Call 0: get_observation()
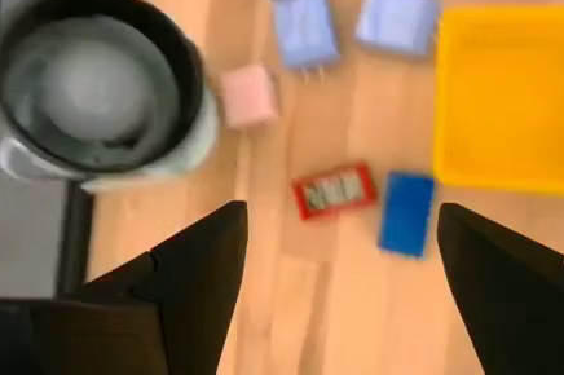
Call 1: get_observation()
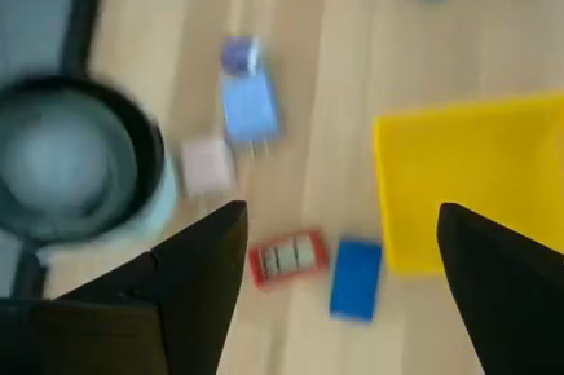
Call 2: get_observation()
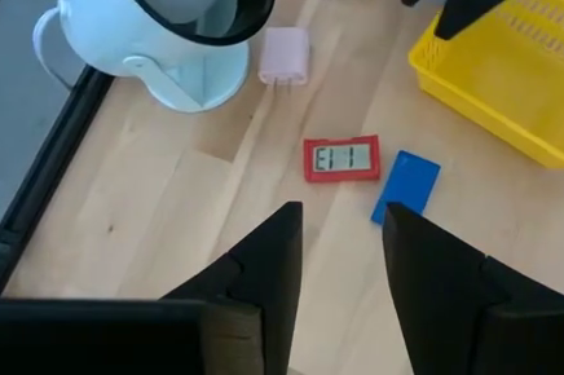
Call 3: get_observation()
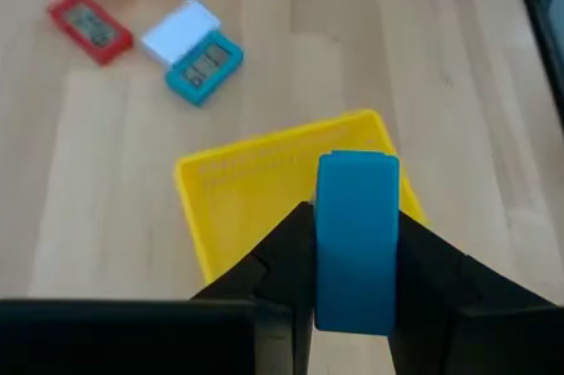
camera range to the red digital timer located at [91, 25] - 34 centimeters
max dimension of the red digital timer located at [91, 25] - 7 centimeters
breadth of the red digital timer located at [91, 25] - 4 centimeters
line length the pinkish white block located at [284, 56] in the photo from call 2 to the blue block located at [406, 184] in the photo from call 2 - 15 centimeters
